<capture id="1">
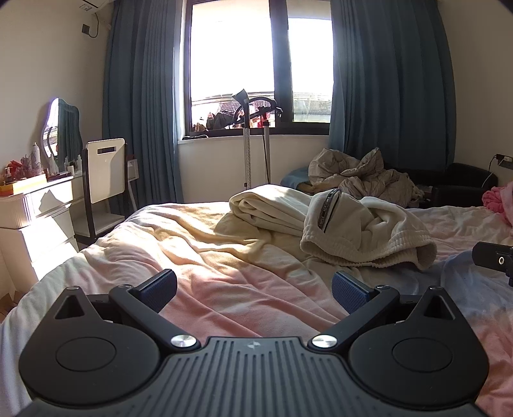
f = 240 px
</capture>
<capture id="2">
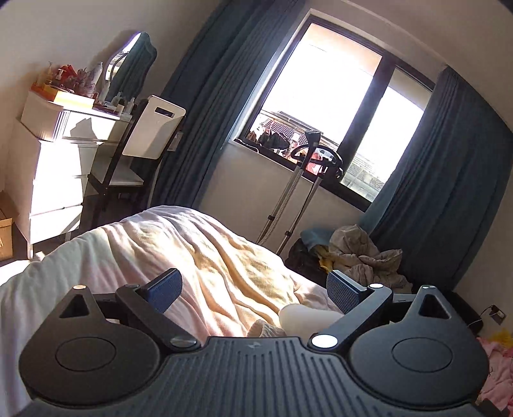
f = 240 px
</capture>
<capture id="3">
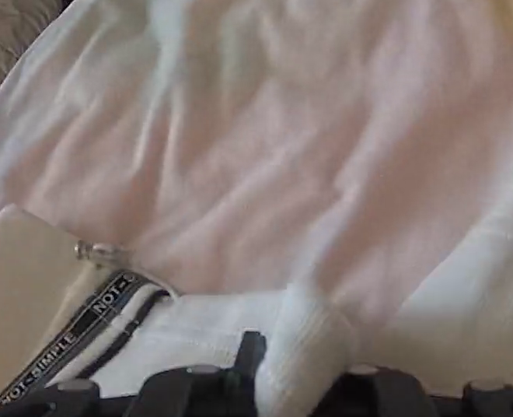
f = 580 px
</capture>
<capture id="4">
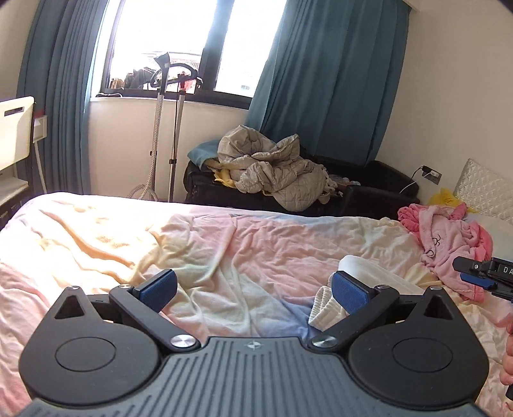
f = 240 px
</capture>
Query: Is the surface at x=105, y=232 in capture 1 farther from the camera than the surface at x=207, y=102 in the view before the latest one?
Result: Yes.
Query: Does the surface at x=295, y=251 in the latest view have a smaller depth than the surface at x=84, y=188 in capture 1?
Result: Yes.
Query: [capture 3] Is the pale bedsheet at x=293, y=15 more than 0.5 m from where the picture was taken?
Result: No.
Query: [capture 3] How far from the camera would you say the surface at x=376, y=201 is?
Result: 0.2 m.
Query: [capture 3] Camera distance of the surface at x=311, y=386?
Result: 0.1 m.
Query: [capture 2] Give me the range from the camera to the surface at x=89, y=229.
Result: 1.3 m.
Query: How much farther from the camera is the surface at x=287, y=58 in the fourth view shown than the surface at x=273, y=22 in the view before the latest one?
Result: 1.1 m.
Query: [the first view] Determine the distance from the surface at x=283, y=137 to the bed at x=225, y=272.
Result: 1.5 m.
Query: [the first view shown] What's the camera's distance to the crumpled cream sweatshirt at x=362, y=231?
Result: 0.5 m.
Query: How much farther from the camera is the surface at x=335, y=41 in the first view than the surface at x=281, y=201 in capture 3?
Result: 1.2 m.
